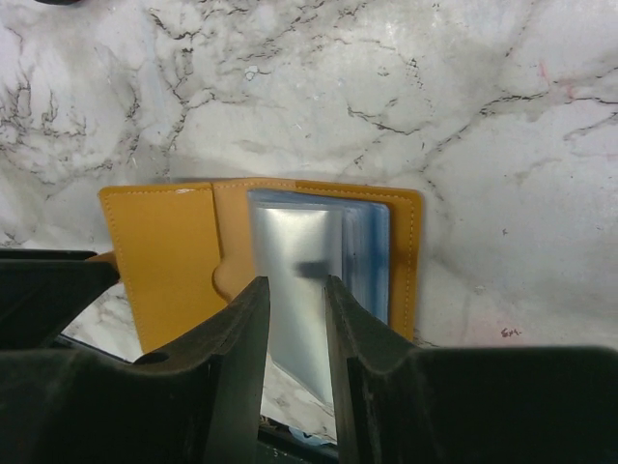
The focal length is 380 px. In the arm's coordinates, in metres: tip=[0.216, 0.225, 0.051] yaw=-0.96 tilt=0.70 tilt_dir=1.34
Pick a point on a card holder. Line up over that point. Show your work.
Card holder: at (181, 236)
Going straight down, the gripper lands at: (311, 271)
Error right in the image ~ -0.076 m
Error up in the image ~ 0.003 m
Image right, in the arm's axes = (cos(yaw), sin(yaw)) = (cos(-0.96), sin(-0.96)) = (0.574, -0.819)
Image up, in the arm's axes = (-sin(yaw), cos(yaw)) = (0.819, 0.574)
Move = error right * image right + error up * image up = -0.076 * (0.574, -0.819) + 0.003 * (0.819, 0.574) = (-0.041, 0.064) m
Goal = tip + move = (0.216, 0.225) + (-0.041, 0.064) = (0.175, 0.289) m
Distance to move = sqrt((-0.041)**2 + 0.064**2) = 0.076 m
Lined up already (within 0.02 m)? 0.076 >= 0.02, so no
